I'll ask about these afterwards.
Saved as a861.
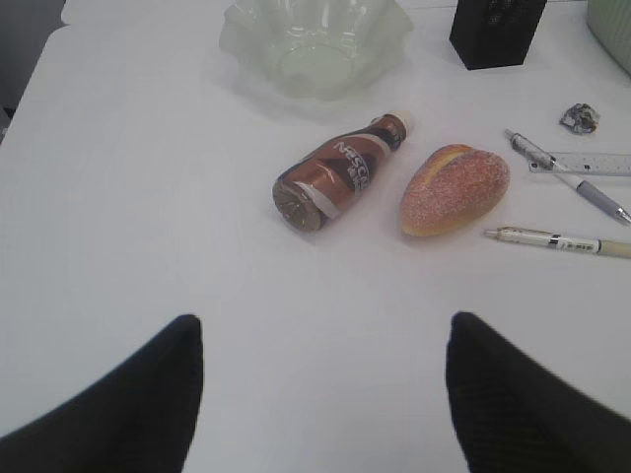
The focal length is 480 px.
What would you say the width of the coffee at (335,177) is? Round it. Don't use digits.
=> Six centimetres.
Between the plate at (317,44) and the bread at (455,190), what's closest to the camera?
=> The bread.
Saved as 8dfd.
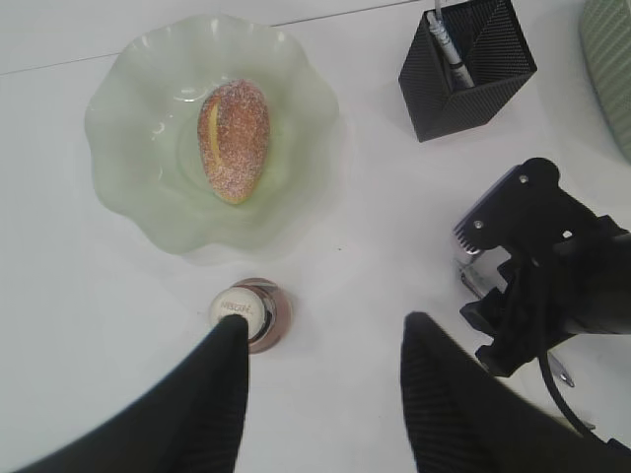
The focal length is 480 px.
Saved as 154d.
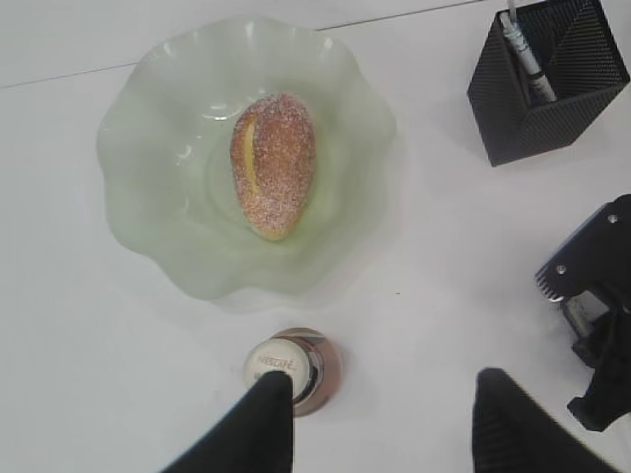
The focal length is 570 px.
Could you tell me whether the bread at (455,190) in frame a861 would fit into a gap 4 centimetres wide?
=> No.
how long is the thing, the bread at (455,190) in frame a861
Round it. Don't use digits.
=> Ten centimetres.
